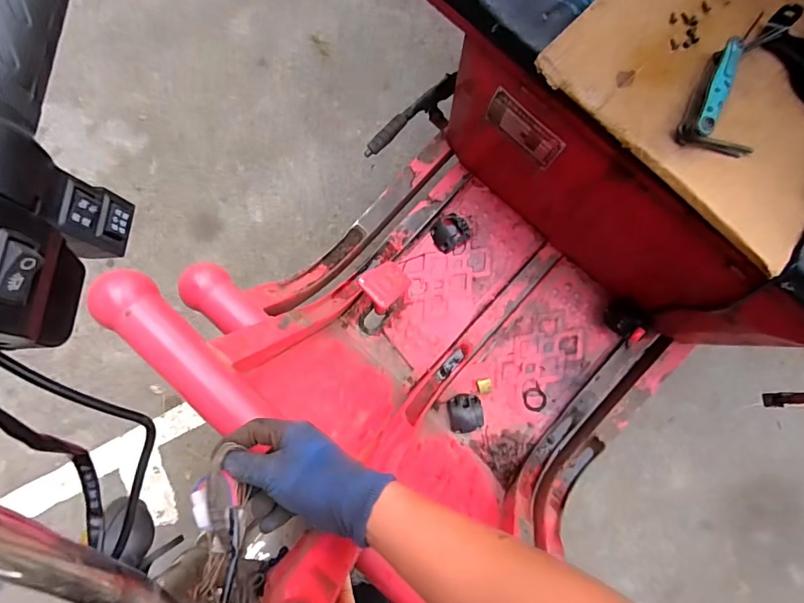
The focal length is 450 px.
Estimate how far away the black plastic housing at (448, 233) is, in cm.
80.9
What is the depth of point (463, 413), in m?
0.762
